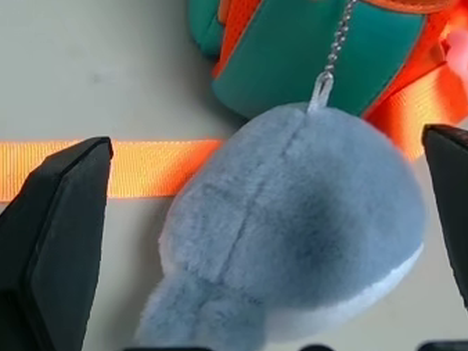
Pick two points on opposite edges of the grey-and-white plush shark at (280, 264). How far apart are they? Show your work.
Actual size ≈ 6.4 cm
Opposite edges: (201, 170), (331, 325)
Apparent size = √((331 - 201)² + (325 - 170)²) = 202 px
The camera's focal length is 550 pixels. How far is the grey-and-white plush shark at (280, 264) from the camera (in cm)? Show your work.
Depth = focal length × actual size / apparent size = 550 × 6.4 / 202 = 17.4 cm
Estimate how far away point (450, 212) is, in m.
0.12
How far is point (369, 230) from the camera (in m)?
0.17
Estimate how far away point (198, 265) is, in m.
0.17
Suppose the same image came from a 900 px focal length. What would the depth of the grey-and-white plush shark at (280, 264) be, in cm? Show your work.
Depth = focal length × actual size / apparent size = 900 × 6.4 / 202 = 28.5 cm
